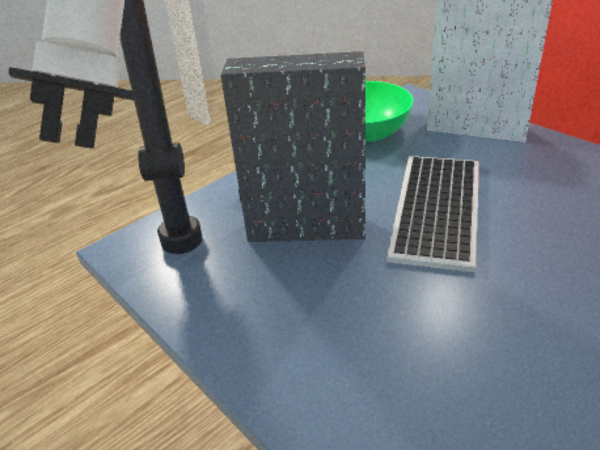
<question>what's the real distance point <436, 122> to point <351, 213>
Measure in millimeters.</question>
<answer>396 mm</answer>
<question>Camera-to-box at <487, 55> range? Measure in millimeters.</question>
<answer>1046 mm</answer>
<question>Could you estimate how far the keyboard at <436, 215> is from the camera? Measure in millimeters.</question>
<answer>930 mm</answer>
